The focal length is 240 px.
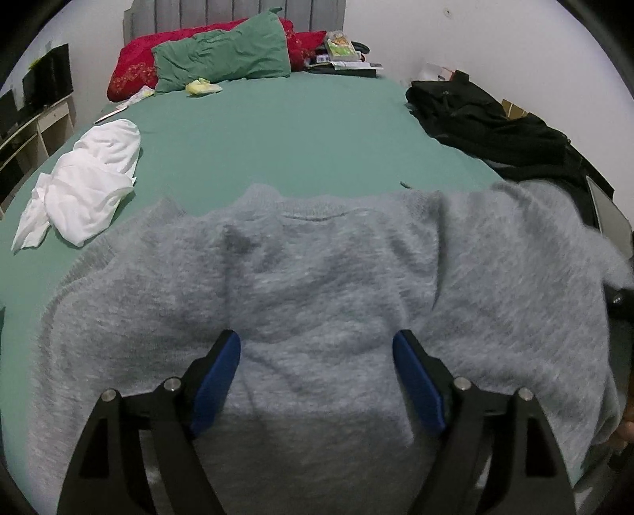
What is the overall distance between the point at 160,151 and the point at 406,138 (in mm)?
418

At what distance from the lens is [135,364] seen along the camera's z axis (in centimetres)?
9.2

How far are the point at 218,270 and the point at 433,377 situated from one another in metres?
0.112

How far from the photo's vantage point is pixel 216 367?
8.3 cm

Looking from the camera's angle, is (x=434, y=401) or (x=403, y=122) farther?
(x=403, y=122)

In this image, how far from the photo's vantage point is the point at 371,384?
0.096 metres

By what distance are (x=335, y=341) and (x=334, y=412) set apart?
0.110ft

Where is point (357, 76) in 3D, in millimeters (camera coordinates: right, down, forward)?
(199, -933, 883)

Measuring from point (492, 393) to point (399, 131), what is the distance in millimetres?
460

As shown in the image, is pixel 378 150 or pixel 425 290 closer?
pixel 425 290

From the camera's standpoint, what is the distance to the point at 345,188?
243 mm

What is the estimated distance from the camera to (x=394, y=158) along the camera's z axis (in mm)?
304

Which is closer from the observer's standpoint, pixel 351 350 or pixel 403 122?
pixel 351 350

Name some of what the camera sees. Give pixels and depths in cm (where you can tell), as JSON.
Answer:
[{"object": "green bed", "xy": [300, 131], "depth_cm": 33.9}, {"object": "white garment", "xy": [87, 182]}, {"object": "pillows", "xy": [222, 59]}, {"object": "grey sweater", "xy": [317, 285], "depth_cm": 12.3}]

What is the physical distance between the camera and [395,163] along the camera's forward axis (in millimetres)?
294

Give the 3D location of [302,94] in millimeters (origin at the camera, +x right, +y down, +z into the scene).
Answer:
(-34, -471, 524)

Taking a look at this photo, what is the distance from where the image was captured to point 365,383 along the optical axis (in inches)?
3.77

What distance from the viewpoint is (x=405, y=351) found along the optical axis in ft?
0.315
